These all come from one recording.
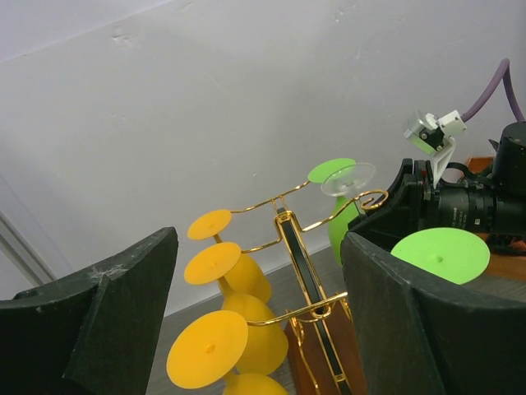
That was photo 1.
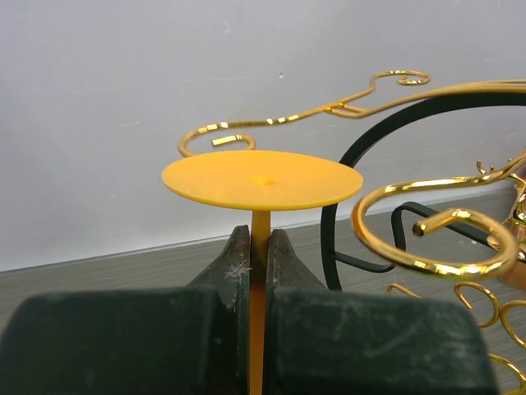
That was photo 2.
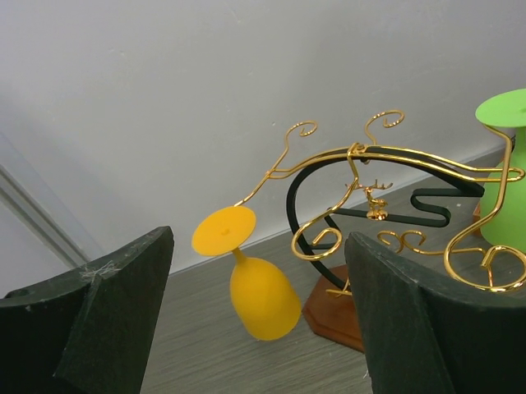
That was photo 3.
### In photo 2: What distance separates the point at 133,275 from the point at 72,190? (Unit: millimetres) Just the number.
143

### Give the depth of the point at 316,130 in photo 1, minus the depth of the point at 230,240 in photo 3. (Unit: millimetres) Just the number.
347

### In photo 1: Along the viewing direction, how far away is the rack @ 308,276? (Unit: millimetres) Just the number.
311

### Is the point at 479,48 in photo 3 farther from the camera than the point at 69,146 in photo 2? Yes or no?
yes

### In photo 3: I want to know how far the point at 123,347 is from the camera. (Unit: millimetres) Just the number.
98

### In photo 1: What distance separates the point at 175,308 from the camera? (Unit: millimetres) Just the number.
767

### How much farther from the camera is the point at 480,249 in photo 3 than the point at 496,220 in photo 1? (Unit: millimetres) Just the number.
169

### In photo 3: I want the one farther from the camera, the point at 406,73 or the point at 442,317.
point at 406,73

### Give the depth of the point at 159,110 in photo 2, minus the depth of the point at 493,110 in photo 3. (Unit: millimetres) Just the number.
85

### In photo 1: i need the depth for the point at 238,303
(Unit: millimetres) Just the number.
409

